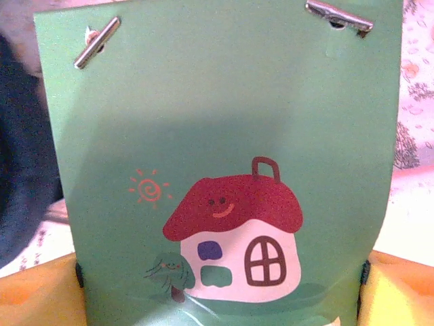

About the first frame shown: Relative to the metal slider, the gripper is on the right.
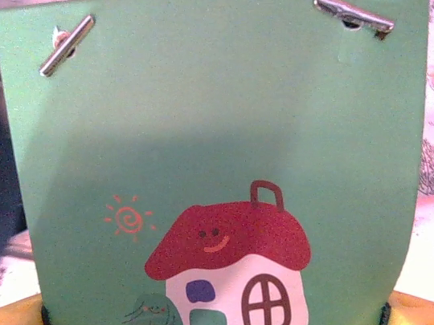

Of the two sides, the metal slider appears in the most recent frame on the left.
